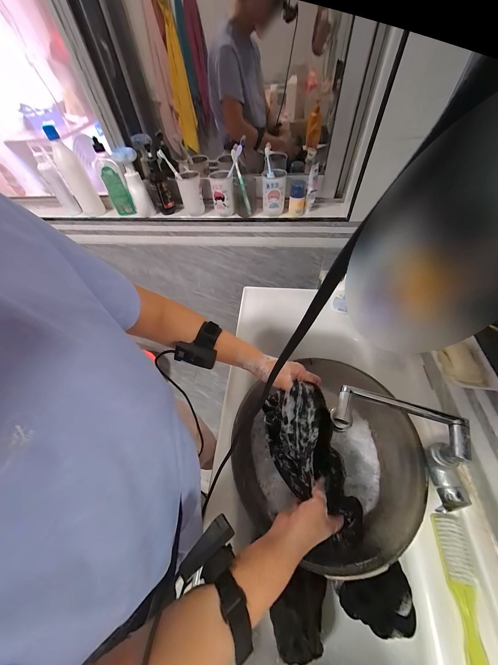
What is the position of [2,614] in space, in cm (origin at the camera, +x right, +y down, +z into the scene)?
(-13.9, 15.9, 12.5)

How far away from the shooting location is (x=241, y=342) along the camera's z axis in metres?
0.41

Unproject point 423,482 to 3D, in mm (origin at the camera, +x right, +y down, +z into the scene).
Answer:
(314, 269, 397)

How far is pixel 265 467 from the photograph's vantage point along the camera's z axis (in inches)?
20.55

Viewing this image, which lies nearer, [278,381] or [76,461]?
[76,461]

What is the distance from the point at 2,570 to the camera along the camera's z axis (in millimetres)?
131

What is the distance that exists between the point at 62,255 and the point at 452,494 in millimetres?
644

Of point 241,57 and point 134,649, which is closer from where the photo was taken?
point 134,649

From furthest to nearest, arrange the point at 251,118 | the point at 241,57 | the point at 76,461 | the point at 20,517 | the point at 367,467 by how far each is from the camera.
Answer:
the point at 251,118
the point at 241,57
the point at 367,467
the point at 76,461
the point at 20,517

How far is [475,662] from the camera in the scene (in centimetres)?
32.3

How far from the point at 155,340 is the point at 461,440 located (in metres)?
0.53

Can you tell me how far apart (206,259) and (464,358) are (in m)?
0.84

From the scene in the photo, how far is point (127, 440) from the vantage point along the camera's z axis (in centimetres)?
23.7

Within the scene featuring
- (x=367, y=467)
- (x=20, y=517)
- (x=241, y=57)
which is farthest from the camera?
(x=241, y=57)

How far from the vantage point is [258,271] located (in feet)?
3.12

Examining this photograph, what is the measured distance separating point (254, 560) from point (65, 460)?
0.26 meters

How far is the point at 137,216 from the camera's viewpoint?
82.1cm

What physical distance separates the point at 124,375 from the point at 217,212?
70.9 centimetres

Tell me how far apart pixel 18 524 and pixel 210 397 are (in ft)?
4.41

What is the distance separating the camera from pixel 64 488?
0.17 meters

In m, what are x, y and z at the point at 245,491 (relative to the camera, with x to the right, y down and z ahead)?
(-0.007, 0.329, 0.460)

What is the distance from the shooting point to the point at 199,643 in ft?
0.72

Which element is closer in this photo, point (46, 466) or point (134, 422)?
point (46, 466)
